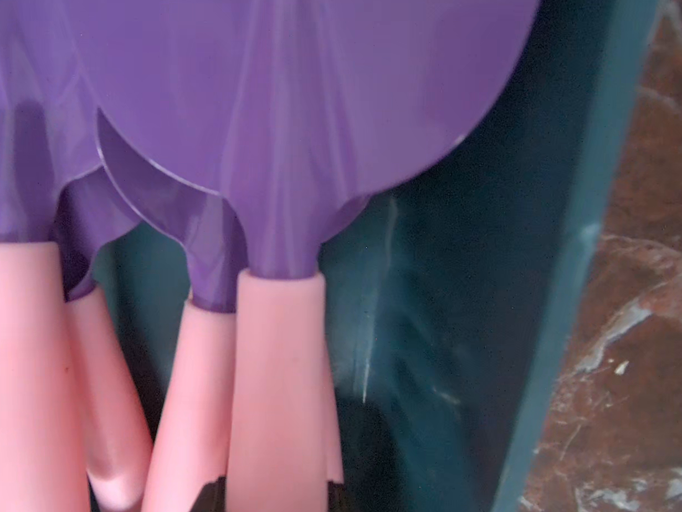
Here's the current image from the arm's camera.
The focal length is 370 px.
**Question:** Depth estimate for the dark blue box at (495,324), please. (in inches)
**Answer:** 3.4 inches

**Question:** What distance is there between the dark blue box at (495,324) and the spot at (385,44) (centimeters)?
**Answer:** 5.6 centimeters

